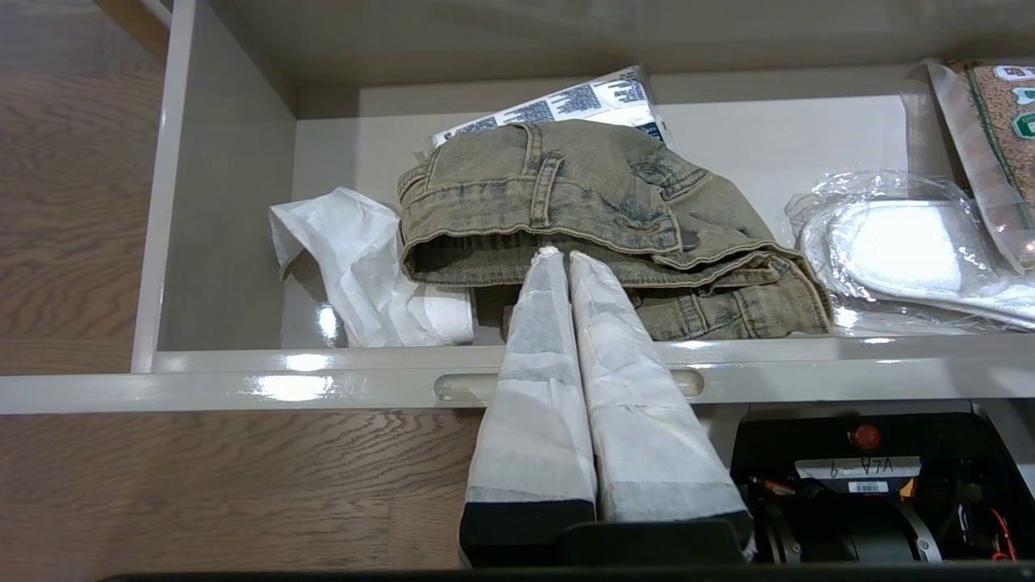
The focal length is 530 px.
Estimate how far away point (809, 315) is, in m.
0.29
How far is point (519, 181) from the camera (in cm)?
33.7
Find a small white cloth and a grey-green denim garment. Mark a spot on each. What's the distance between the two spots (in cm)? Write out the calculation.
Small white cloth: pixel (400, 314), depth ≈ 40.0 cm
Grey-green denim garment: pixel (569, 184), depth ≈ 32.8 cm
Difference in the image plane ≈ 14.7 cm
Depth difference = 40.0 − 32.8 = 7.2 cm
Straight-line distance = √(difference in the image plane² + depth difference²) = √(14.7² + 7.2²) = 16.4 cm
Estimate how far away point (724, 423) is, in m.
0.58
